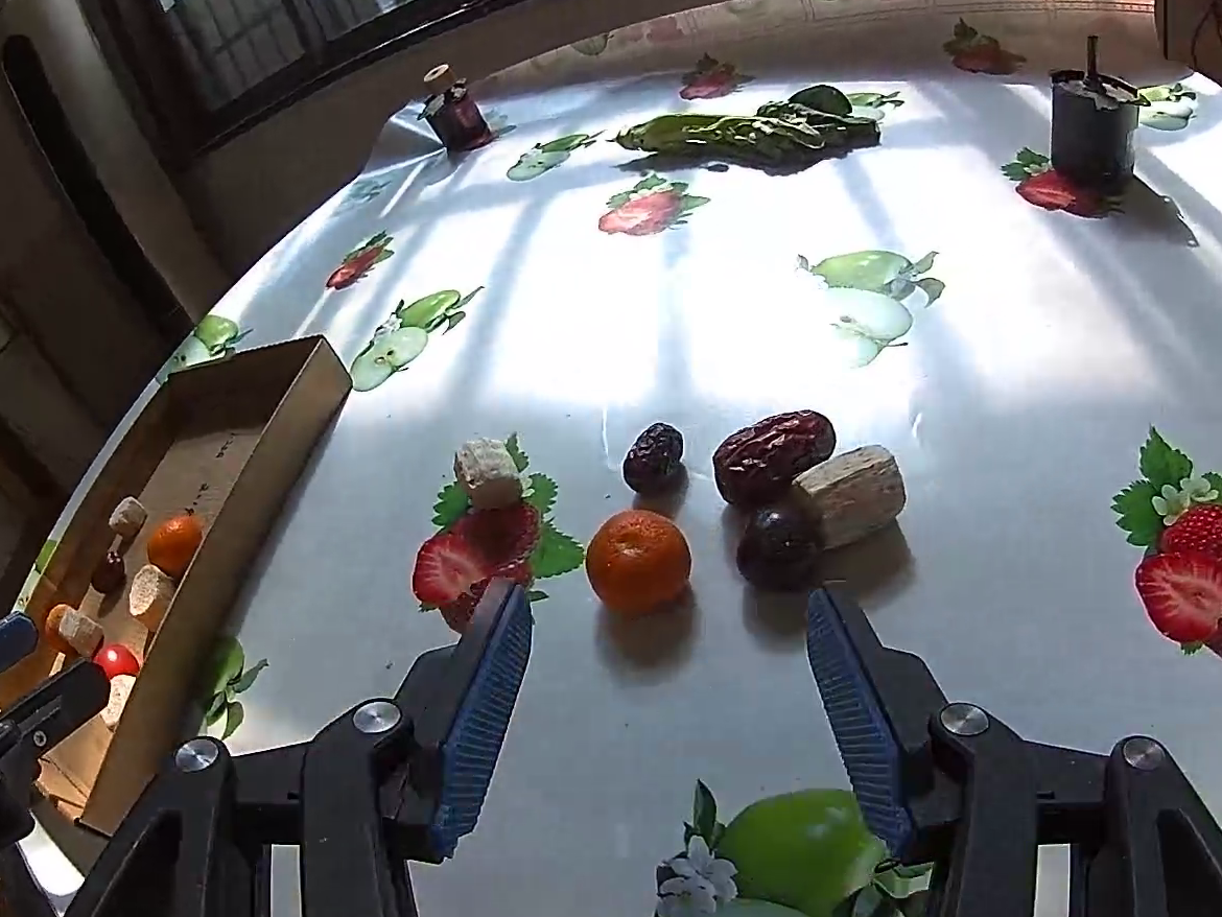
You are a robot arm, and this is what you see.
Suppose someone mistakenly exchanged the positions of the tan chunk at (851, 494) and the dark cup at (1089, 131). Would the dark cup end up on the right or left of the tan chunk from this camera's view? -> Left.
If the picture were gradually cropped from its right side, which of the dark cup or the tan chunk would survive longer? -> The tan chunk.
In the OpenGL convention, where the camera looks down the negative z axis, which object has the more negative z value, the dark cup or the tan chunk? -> The dark cup.
